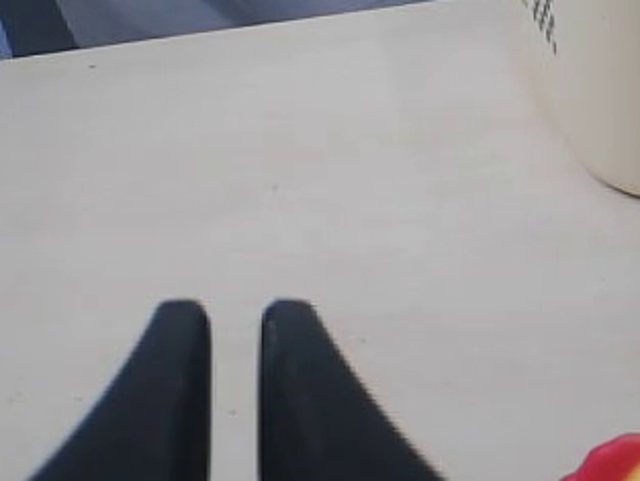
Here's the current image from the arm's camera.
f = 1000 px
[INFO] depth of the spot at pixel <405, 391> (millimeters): 393
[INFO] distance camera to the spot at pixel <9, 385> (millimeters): 422
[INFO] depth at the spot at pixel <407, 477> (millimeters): 84
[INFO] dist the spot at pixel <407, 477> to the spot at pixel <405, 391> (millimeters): 312
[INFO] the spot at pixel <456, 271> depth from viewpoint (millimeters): 446
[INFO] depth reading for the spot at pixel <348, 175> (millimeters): 518
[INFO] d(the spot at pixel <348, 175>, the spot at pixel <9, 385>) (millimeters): 197
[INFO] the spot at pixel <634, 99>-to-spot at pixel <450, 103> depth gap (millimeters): 132
